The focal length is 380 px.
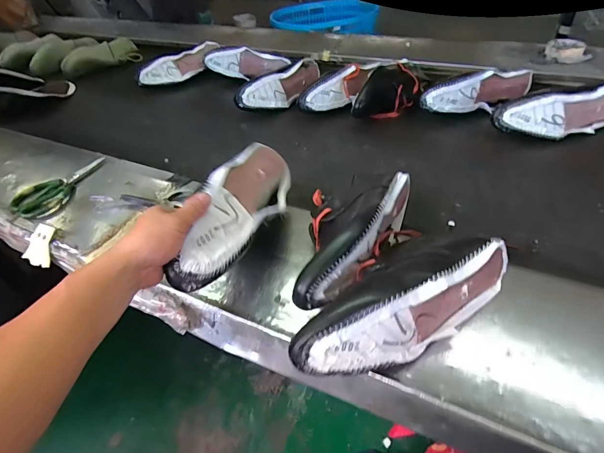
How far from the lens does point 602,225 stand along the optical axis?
1.957ft

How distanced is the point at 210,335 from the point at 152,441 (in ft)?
2.433

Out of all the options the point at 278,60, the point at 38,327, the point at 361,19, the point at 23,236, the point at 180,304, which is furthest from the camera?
the point at 361,19

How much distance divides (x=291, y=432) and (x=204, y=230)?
76.3cm

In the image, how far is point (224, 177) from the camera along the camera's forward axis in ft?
1.596

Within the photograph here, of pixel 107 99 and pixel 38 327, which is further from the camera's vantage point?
pixel 107 99

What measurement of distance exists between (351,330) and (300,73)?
2.525 ft

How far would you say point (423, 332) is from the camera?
1.371 feet

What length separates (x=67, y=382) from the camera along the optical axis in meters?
0.338

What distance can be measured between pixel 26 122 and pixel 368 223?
3.407ft

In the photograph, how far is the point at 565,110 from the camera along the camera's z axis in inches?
29.23

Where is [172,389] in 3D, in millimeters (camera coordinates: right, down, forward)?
(-374, 472, 1088)

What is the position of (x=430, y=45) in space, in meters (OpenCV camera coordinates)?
(0.367, -0.518, 1.093)

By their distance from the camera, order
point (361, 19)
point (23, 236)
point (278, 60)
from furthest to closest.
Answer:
point (361, 19)
point (278, 60)
point (23, 236)

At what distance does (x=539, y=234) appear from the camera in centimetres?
59.2

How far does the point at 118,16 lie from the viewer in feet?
4.986

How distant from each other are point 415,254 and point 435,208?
0.247 meters

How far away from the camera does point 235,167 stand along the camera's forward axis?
529mm

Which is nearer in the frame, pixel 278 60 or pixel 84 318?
pixel 84 318

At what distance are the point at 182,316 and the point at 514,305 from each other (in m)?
0.420

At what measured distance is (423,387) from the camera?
1.317 ft

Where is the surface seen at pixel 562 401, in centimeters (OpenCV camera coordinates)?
(25.8, 17.4, 38.0)

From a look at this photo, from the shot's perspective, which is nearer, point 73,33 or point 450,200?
point 450,200
